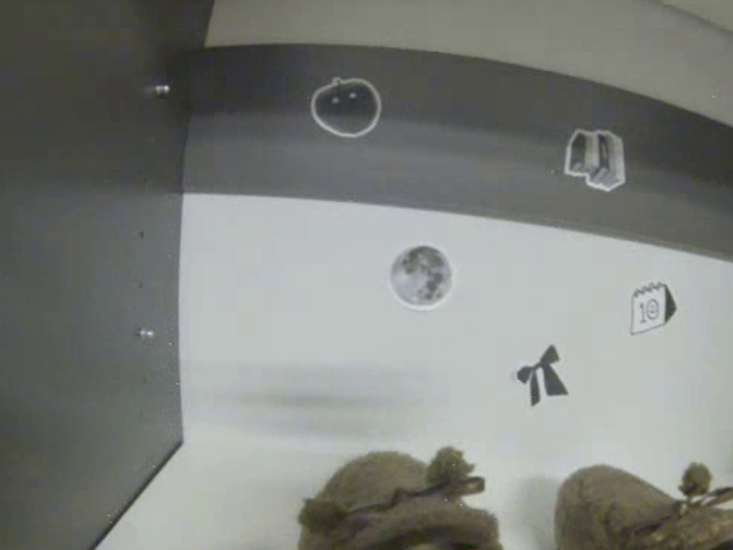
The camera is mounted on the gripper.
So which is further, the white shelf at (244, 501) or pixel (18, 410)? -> The white shelf at (244, 501).
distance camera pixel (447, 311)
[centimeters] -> Approximately 31.2 centimeters.
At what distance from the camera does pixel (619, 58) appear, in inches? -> Approximately 11.1 inches.
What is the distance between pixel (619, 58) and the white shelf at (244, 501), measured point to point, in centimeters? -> Approximately 45.0 centimeters.
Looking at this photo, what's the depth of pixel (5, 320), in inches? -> Approximately 5.5 inches.
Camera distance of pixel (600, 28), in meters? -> Approximately 0.279 meters.
